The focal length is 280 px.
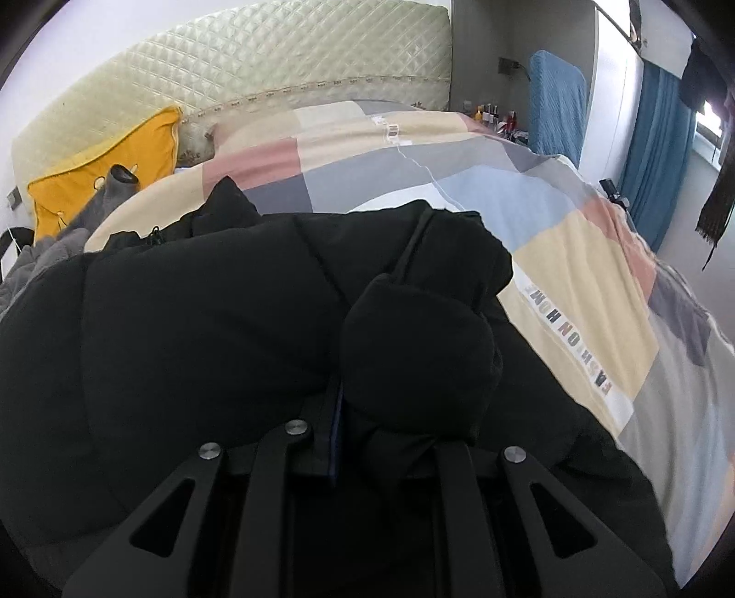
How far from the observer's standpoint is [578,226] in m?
0.34

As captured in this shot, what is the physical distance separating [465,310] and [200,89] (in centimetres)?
94.7

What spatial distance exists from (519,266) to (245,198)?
0.32 m

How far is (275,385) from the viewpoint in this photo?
0.315ft

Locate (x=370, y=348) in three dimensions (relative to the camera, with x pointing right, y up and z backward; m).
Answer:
(0.002, -0.014, -0.083)

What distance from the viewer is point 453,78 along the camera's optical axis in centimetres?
81.2

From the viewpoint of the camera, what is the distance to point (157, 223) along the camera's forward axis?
1.224 ft

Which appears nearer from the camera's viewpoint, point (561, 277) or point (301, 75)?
point (561, 277)

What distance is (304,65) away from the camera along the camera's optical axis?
627mm

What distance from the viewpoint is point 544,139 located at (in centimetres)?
63.7

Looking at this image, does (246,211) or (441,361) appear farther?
(246,211)

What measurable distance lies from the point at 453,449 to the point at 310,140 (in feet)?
1.86

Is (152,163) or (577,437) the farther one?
(152,163)

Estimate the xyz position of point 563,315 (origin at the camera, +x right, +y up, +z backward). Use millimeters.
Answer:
(212, -14, -246)

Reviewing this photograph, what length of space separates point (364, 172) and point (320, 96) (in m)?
0.55

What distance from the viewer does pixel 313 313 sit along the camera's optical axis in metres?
0.10

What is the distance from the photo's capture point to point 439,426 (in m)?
0.08
